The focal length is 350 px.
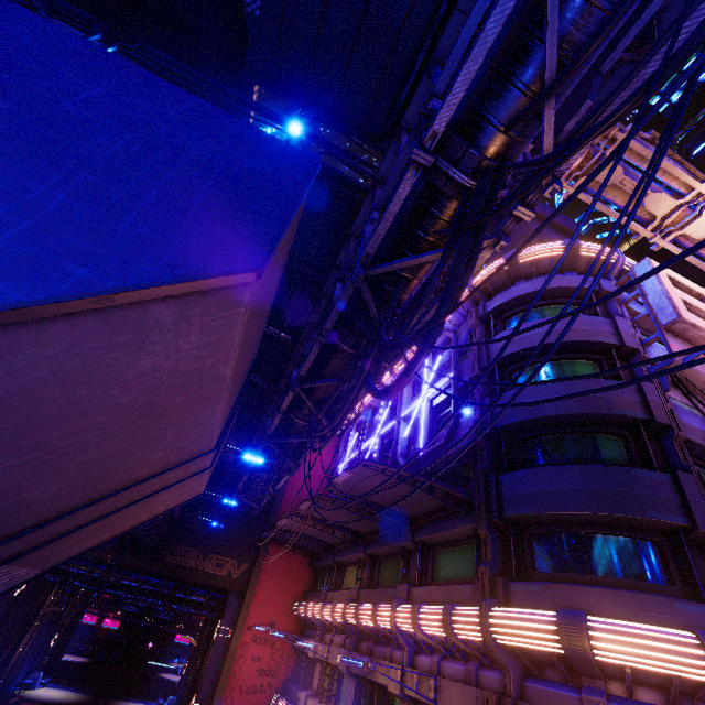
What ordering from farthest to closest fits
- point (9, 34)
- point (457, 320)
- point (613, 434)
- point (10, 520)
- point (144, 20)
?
1. point (144, 20)
2. point (457, 320)
3. point (613, 434)
4. point (10, 520)
5. point (9, 34)

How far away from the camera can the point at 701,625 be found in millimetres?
7492

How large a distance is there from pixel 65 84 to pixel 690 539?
14.9 m

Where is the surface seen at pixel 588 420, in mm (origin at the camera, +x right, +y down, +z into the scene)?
(7405, 2123, 11047)

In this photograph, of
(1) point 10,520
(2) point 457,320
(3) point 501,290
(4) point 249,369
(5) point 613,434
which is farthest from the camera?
(2) point 457,320

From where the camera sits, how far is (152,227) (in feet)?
11.1

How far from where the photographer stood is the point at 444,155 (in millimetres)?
5602

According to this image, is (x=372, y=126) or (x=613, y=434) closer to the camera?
(x=372, y=126)

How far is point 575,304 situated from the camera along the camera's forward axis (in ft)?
48.3

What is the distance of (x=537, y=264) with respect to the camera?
15.7 meters

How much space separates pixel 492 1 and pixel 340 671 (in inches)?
975

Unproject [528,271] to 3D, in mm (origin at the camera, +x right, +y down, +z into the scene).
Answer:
(7963, -3670, 15977)

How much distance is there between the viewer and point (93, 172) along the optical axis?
137 inches

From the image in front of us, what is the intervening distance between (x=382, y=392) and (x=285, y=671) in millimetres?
26222

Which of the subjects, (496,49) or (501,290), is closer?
(496,49)

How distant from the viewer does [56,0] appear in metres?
5.34

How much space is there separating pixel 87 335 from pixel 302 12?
369 inches

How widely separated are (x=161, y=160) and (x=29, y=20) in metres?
2.79

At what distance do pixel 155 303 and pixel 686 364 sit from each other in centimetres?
392

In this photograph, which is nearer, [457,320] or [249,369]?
[249,369]

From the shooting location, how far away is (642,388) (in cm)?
1118

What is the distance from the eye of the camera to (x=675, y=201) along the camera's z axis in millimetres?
14023

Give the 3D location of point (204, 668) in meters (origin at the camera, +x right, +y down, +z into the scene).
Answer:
(-10.21, 21.75, 24.30)
